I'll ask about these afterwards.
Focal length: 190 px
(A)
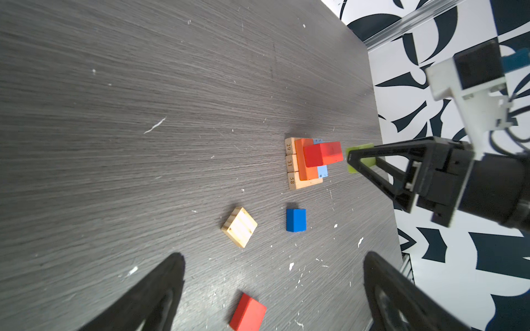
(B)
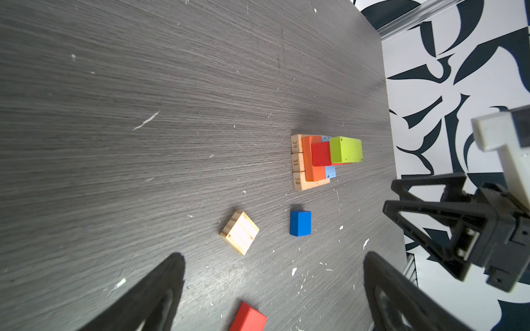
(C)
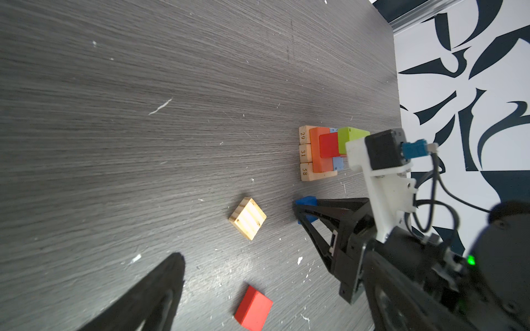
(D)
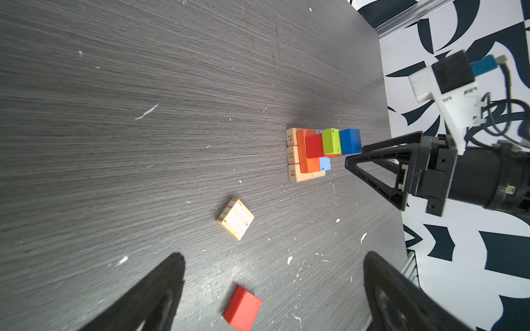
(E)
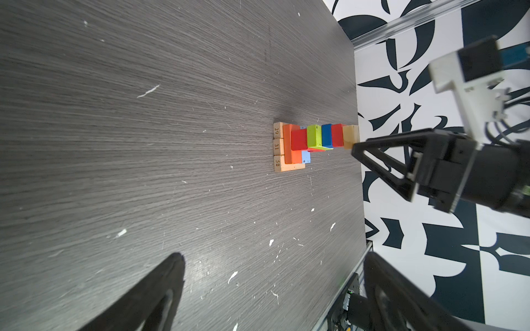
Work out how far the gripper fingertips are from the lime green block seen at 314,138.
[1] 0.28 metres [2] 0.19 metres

[2] 0.19 metres

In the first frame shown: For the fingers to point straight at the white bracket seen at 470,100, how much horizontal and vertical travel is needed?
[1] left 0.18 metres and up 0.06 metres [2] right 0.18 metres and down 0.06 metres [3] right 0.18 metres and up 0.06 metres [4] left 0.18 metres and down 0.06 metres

[3] right 0.18 metres and up 0.06 metres

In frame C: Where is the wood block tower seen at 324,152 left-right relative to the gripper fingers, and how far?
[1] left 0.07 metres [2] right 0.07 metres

[2] right 0.07 metres

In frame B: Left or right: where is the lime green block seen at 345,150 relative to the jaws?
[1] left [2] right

[2] right

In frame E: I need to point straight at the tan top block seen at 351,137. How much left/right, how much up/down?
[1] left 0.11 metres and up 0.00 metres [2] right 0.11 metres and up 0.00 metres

[2] right 0.11 metres and up 0.00 metres

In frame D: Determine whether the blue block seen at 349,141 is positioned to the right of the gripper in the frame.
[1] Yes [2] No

[1] Yes

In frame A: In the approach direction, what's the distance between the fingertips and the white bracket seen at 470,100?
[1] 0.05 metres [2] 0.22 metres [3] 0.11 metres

[3] 0.11 metres

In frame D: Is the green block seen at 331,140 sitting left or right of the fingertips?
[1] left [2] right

[2] right

